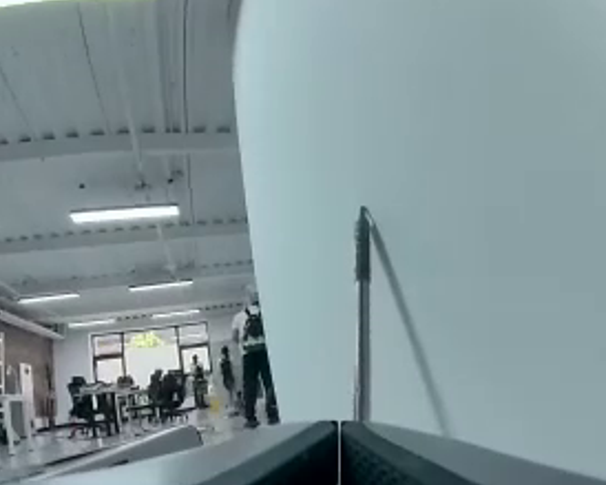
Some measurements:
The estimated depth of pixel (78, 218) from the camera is 351cm.
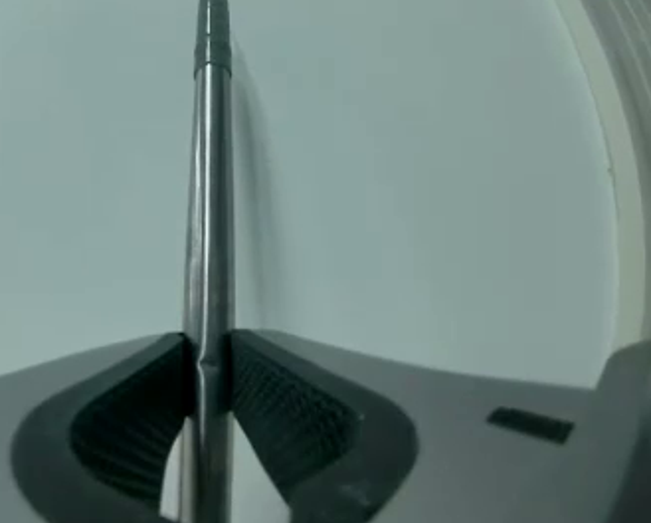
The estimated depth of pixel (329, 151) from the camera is 22cm.
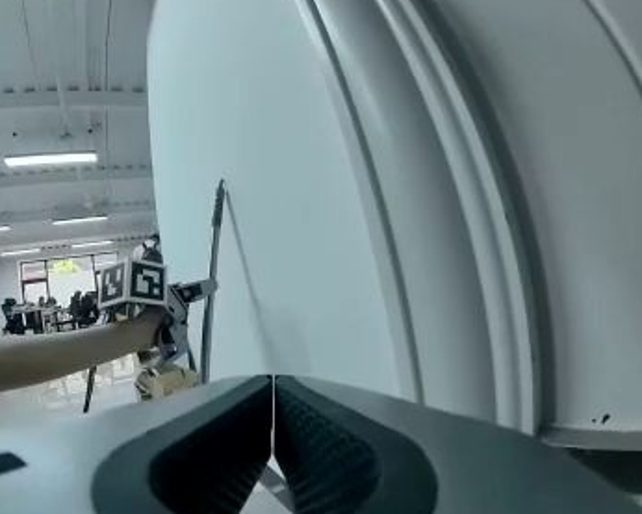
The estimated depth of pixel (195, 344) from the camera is 105cm.
